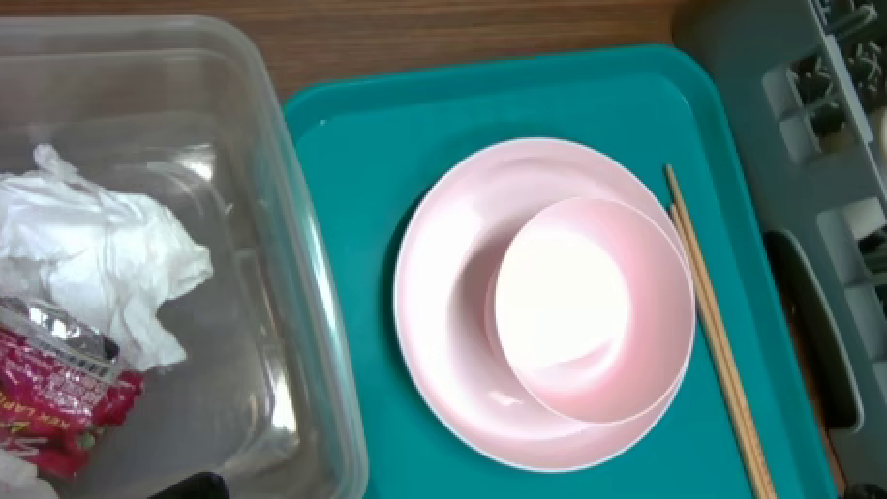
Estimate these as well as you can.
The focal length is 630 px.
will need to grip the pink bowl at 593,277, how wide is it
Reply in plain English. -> I'd estimate 114 mm.
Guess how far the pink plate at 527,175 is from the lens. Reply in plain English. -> Somewhere near 363 mm.
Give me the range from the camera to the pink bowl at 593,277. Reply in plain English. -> It's about 377 mm away.
